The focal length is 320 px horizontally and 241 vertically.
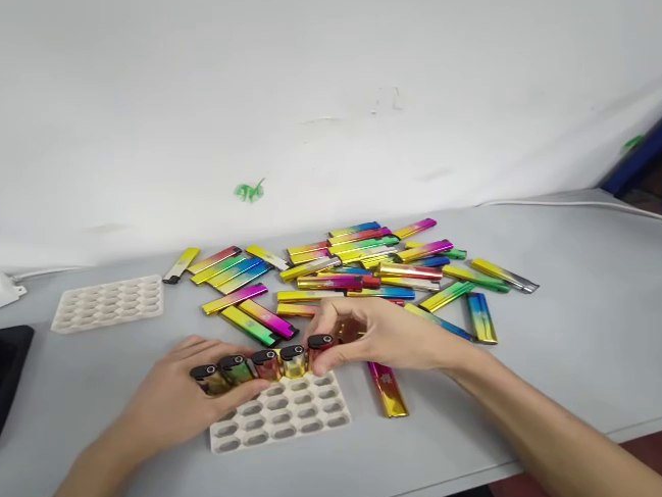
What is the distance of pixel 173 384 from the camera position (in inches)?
9.51

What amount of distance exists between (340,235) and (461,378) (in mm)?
286

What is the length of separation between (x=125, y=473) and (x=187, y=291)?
236mm

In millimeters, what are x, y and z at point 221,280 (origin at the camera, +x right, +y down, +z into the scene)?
(-141, 54, 400)

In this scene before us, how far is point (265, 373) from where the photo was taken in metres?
0.28

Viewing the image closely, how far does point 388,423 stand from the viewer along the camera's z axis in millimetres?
277

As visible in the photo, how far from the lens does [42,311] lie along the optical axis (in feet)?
1.20

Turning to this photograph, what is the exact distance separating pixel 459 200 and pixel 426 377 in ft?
1.29

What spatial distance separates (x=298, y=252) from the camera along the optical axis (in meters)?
0.45

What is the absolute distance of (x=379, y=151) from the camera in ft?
1.41

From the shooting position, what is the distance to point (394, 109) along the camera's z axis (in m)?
0.39

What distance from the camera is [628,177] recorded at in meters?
0.62

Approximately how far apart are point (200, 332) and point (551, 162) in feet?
2.01

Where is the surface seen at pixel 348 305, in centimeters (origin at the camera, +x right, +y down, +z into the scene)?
(1.4, 6.3, 27.3)

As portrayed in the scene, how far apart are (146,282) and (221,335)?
0.450 feet

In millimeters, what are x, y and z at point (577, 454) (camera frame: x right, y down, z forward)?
(161, 180, 222)

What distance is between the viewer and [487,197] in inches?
23.03
